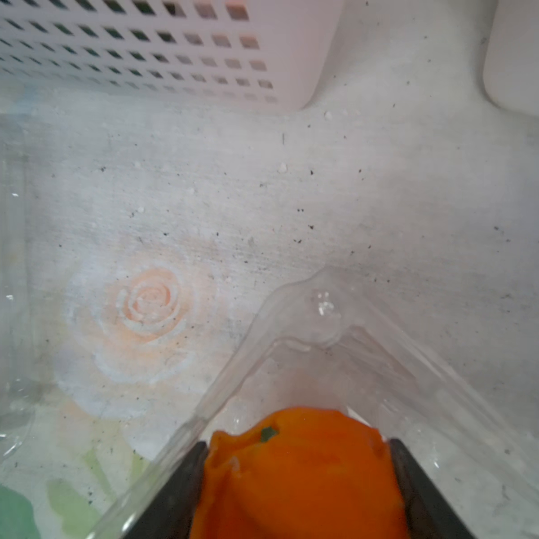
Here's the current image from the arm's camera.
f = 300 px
Query: Using the camera on the wrist, should the hand be nudged up or down to point right at the white basket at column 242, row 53?
Result: up
Query: The white basket, left of the hand or right of it?
Result: left
Query: How far should I advance the hand so its fingertips are level with the white basket in millimeters? Just the number.
Result: 91
